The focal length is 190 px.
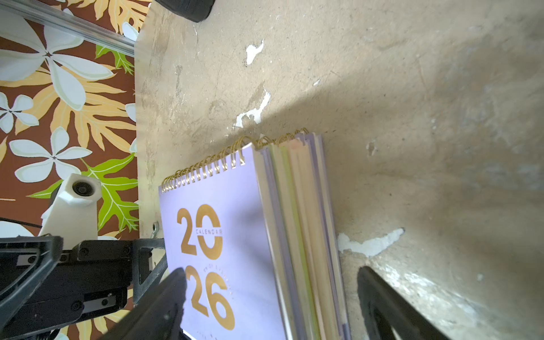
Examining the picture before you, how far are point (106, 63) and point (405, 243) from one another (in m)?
0.885

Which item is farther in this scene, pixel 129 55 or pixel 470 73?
pixel 129 55

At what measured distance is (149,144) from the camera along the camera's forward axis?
507 millimetres

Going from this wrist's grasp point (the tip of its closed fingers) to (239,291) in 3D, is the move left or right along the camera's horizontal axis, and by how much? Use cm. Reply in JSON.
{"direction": "left", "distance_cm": 2.1}

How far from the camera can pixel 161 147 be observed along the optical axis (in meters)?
0.439

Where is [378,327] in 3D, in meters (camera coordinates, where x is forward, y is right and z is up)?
(0.080, 0.045, -0.062)

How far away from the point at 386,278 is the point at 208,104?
28.7 cm

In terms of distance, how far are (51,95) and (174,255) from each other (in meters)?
0.675

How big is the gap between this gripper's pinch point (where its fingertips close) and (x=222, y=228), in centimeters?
4.9

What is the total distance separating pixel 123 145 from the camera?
631 mm

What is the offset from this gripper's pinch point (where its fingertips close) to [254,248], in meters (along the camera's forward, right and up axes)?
(0.015, -0.010, 0.009)

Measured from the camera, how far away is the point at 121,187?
61.2 centimetres

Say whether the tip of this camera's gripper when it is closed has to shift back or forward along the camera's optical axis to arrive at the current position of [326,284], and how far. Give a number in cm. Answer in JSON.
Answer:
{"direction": "forward", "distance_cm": 3.1}

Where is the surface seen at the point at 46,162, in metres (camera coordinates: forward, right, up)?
(0.503, -0.595, 0.018)

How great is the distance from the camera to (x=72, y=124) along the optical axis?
550mm

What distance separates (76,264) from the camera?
0.614 feet

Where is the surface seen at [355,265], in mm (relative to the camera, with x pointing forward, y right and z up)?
(142, 63, -66)

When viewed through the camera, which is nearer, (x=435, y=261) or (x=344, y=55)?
(x=435, y=261)

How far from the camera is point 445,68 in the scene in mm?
108

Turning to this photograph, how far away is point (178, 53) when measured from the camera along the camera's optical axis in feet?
1.225

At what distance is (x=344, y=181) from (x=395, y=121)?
0.051 meters

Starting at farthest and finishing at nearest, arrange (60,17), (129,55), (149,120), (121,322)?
(129,55), (60,17), (149,120), (121,322)

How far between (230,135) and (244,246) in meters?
0.165

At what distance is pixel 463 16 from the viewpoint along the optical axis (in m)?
0.103

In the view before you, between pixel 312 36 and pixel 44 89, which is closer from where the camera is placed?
pixel 312 36

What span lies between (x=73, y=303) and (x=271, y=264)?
210mm

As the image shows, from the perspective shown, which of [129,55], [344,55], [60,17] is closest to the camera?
[344,55]
